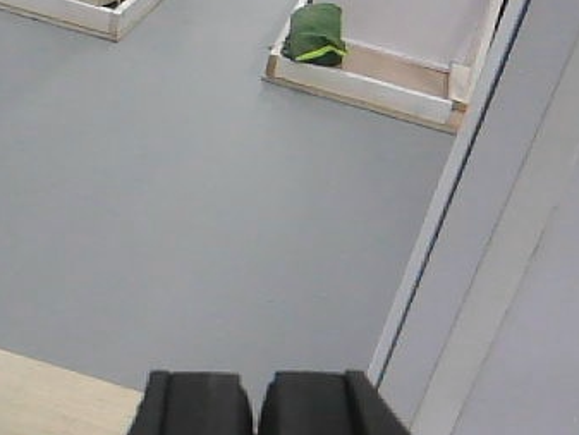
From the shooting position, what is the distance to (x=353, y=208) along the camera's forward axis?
2.186 meters

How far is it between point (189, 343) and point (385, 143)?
1153 millimetres

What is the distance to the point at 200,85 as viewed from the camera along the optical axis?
2.615 meters

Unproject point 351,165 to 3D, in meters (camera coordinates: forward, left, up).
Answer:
(2.383, -0.171, 0.145)

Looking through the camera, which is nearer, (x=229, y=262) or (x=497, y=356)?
(x=497, y=356)

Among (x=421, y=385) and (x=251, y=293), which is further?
(x=251, y=293)

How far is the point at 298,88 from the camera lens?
2.753m

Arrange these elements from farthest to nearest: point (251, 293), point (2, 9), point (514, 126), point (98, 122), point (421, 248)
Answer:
point (2, 9) > point (98, 122) > point (251, 293) > point (421, 248) > point (514, 126)

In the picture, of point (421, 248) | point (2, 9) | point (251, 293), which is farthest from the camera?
point (2, 9)

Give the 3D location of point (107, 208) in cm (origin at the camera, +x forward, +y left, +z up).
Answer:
(192.8, 41.7, 2.0)

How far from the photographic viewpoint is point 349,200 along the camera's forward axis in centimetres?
222.4

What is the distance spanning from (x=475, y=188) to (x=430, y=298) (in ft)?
0.284

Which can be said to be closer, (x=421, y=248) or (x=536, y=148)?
(x=536, y=148)

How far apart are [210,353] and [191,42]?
1551mm

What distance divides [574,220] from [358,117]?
2154 millimetres

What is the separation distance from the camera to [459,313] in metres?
0.579

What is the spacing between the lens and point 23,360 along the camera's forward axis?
1.439 m

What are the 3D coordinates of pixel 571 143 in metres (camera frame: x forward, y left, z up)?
(0.514, -0.166, 0.044)

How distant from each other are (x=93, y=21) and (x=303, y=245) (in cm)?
124.1

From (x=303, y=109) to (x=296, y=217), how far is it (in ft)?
2.072

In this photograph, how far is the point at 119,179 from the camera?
204.5 cm

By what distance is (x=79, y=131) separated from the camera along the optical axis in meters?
2.202

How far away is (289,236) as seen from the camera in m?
2.010
